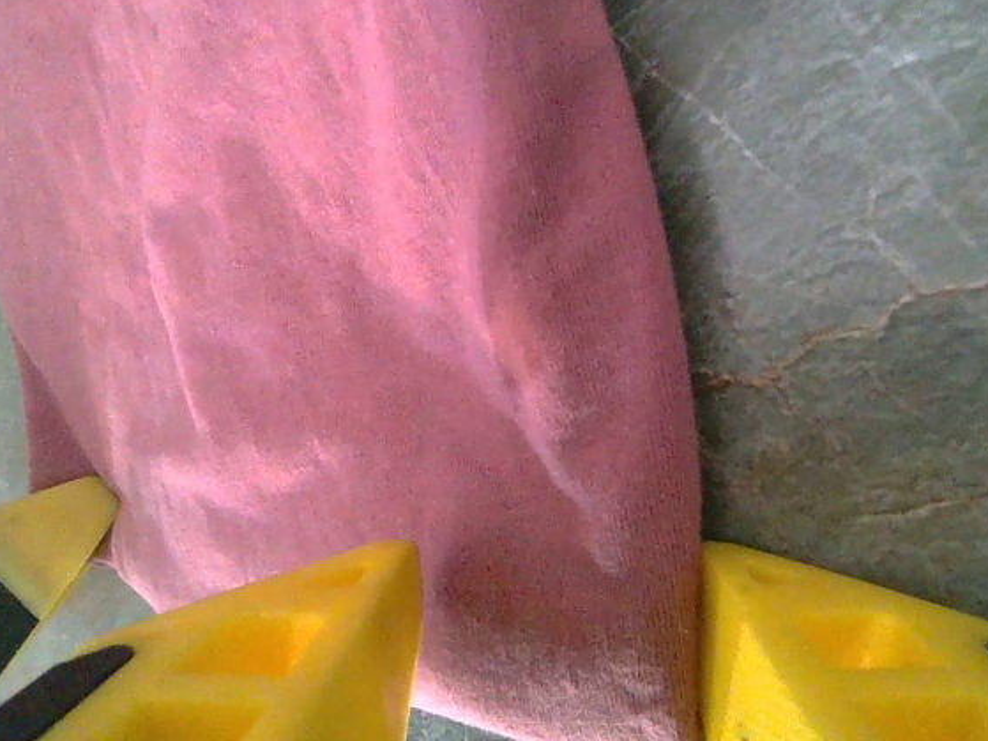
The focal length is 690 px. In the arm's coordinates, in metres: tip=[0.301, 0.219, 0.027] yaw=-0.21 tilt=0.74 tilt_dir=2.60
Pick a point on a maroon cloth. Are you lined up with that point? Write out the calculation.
Maroon cloth: at (324, 250)
Where the gripper would land if lowered vertically: (556, 570)
Gap right in the picture ≈ -0.056 m
Gap up in the picture ≈ 0.038 m
Picture right, in the arm's axes = (cos(yaw), sin(yaw)) = (cos(-0.21), sin(-0.21)) = (0.978, -0.208)
Picture up, in the arm's axes = (-sin(yaw), cos(yaw)) = (0.208, 0.978)
Move = gap right × picture right + gap up × picture up = -0.056 × (0.978, -0.208) + 0.038 × (0.208, 0.978) = (-0.047, 0.049) m
New position = tip + move = (0.301, 0.219) + (-0.047, 0.049) = (0.254, 0.268) m
Distance to move = √((-0.047)² + 0.049²) = 0.068 m
Lined up (within 0.02 m)? 0.068 ≥ 0.02, so no
